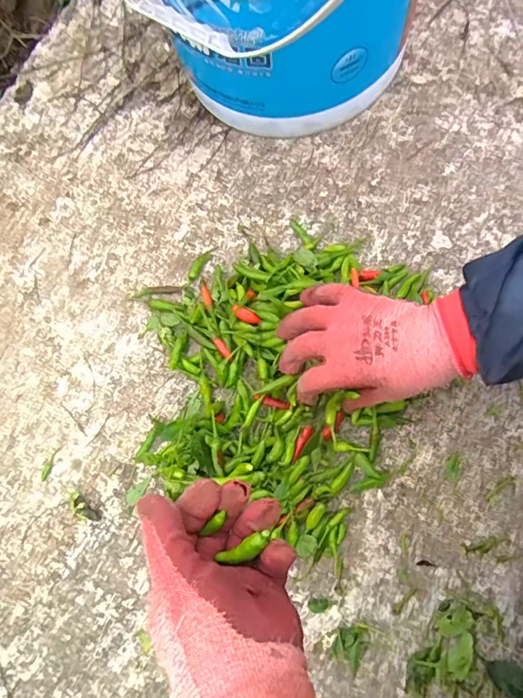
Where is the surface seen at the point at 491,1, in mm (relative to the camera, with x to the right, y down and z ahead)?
(258, -389, 532)

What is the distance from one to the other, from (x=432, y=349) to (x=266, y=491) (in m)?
0.194

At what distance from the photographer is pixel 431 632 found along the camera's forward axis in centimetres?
41.1

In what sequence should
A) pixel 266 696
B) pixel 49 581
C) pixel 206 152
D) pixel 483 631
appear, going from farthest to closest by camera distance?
pixel 206 152
pixel 49 581
pixel 483 631
pixel 266 696

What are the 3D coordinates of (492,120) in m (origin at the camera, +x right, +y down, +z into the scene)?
(0.245, -0.242, 0.504)

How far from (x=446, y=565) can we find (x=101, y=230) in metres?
0.485

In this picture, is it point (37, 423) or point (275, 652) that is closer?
point (275, 652)

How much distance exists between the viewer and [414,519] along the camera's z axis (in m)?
0.433

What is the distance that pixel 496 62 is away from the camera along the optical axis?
51.6 cm

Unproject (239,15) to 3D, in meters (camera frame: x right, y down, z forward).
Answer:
(-0.018, -0.263, 0.375)

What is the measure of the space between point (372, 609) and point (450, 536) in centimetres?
9.5

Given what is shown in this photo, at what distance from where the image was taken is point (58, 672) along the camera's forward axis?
0.443 m

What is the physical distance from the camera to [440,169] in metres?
0.495

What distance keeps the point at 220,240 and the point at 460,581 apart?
401 mm

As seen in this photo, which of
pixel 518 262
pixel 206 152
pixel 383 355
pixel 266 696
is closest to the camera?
pixel 266 696

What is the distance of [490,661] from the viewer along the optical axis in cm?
40.2

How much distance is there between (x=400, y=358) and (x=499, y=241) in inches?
8.05

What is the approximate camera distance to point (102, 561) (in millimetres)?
459

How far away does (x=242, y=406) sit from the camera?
1.474 ft

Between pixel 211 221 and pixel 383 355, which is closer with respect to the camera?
pixel 383 355

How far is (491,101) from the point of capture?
50.9 centimetres

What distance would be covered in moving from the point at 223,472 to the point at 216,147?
35.8cm
